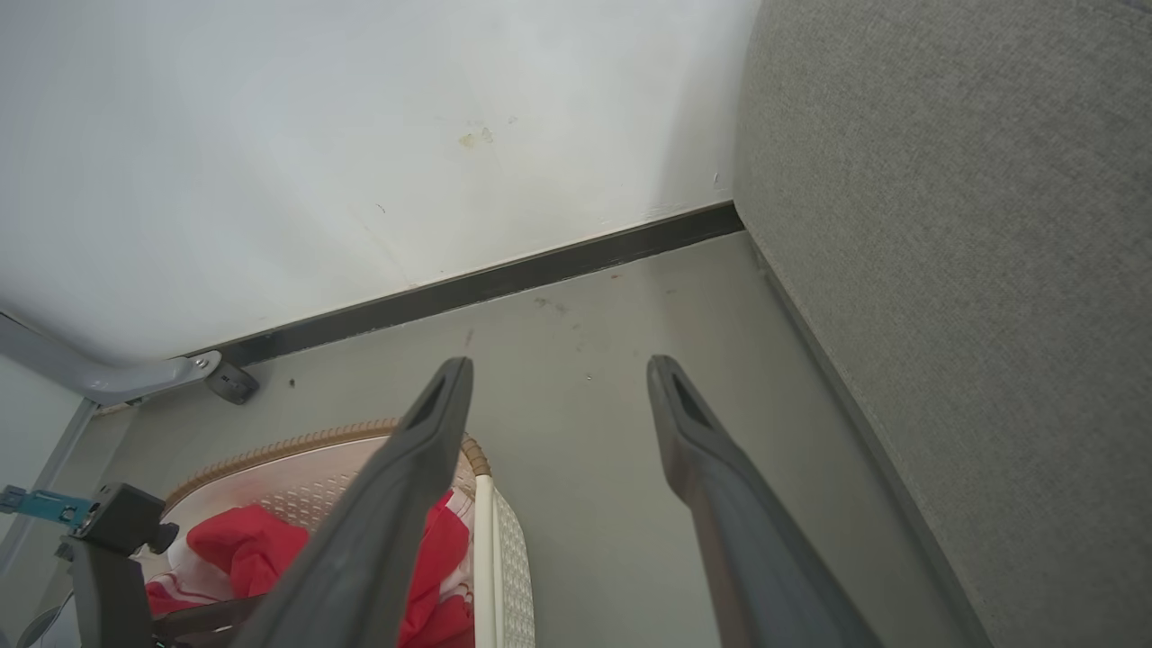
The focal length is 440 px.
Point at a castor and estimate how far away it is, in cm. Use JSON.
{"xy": [232, 382], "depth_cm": 59.5}
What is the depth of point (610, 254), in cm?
57.2
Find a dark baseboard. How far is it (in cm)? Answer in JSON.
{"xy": [504, 278], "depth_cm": 59.0}
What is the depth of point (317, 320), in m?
0.62
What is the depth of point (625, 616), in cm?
35.9
